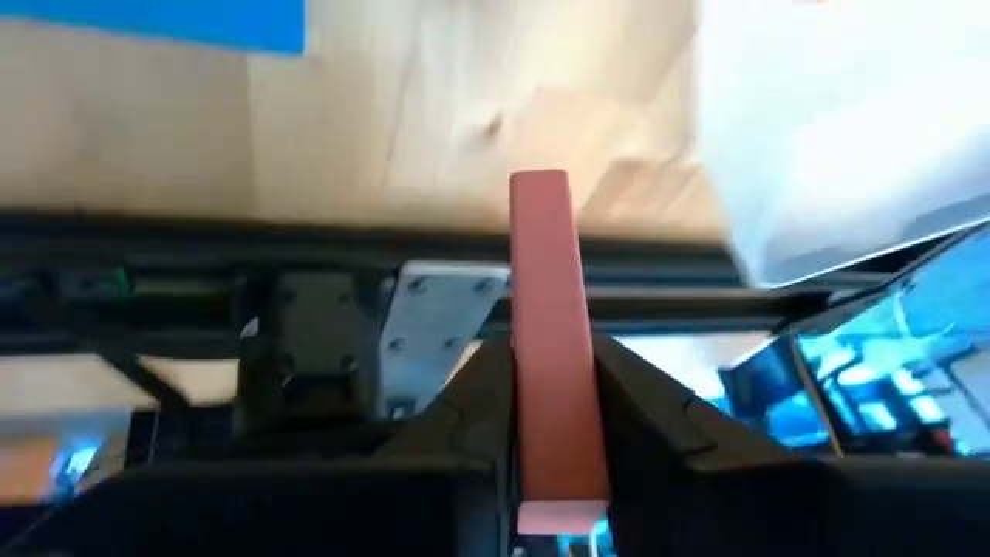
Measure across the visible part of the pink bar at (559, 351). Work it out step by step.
Actual size ≈ 1.4 cm
Endpoints: (516, 353), (592, 350)
Size in the image = sqrt((592 - 516)^2 + (353 - 350)^2) = 76 px
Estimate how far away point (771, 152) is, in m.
0.23
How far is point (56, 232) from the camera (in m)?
0.17
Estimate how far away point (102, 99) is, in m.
0.15
